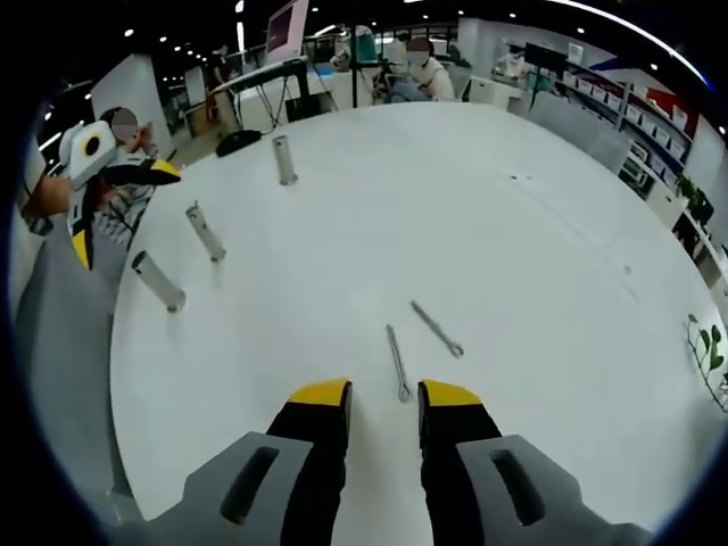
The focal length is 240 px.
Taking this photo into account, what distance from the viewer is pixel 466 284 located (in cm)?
18.3

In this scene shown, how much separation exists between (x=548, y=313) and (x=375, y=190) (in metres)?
0.220

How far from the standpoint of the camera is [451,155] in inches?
13.25

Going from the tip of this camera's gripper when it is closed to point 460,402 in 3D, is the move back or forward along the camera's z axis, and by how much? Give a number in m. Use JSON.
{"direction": "back", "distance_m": 0.038}

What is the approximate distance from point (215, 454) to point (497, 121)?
86.4cm

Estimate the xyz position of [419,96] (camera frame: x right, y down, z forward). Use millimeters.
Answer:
(358, -1543, 1611)

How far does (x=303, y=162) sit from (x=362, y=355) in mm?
304

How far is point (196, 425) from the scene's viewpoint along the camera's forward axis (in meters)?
0.109

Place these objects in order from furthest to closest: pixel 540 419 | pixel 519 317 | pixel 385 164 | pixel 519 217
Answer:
pixel 385 164, pixel 519 217, pixel 519 317, pixel 540 419

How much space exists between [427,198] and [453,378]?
0.192 meters

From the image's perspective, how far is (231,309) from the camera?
6.67 inches

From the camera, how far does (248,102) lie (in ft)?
4.474

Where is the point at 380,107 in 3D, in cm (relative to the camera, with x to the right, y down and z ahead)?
(0.9, -47.2, 55.2)

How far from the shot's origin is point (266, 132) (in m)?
0.451

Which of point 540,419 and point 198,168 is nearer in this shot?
point 540,419

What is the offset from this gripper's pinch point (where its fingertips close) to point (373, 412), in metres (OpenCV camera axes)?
(-0.006, 0.018, 0.002)

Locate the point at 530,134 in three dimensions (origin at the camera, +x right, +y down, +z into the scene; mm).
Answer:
(437, -405, 494)

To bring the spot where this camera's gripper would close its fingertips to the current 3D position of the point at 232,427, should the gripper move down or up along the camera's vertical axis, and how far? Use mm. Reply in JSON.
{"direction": "down", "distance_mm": 37}

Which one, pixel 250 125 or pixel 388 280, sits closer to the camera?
pixel 388 280

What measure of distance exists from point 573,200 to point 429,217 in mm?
278

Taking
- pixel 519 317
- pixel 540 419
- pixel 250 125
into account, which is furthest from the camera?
pixel 250 125

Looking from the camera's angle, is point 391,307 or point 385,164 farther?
point 385,164

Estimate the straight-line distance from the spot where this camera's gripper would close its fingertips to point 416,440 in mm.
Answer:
40

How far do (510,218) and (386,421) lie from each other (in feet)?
0.777

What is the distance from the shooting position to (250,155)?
370mm

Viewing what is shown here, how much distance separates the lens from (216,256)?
0.198 m

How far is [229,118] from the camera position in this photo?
2417 millimetres
